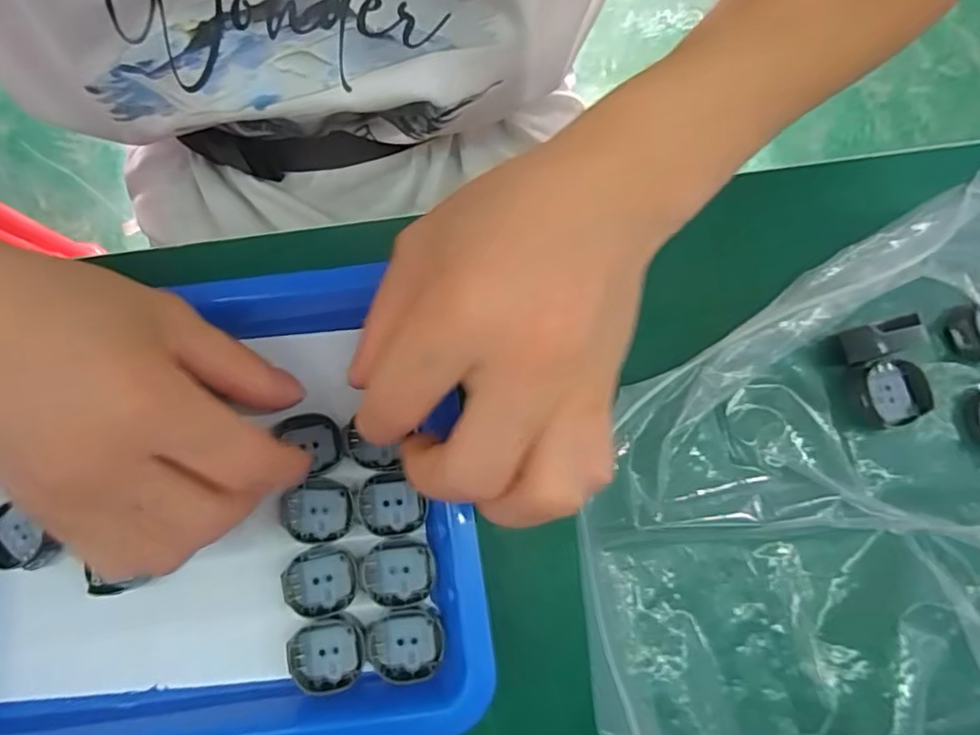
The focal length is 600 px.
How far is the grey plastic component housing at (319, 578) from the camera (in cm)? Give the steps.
Edge pixels: (281, 581), (357, 581)
True span ≈ 2.9 cm
Apparent span = 357 − 281 = 76 px
Depth = focal length × true span / apparent span = 600 × 2.9 / 76 = 22.9 cm
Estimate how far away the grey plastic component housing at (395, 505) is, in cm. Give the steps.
Edge pixels: (357, 504), (425, 504)
True span ≈ 2.7 cm
Apparent span = 425 − 357 = 68 px
Depth = focal length × true span / apparent span = 600 × 2.7 / 68 = 23.8 cm
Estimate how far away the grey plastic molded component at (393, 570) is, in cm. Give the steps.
Edge pixels: (360, 573), (435, 573)
True span ≈ 2.9 cm
Apparent span = 435 − 360 = 75 px
Depth = focal length × true span / apparent span = 600 × 2.9 / 75 = 23.2 cm
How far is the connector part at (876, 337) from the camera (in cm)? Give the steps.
Edge pixels: (839, 351), (924, 327)
True span ≈ 3.5 cm
Apparent span = √((924 − 839)² + (351 − 327)²) = 88 px
Depth = focal length × true span / apparent span = 600 × 3.5 / 88 = 23.9 cm
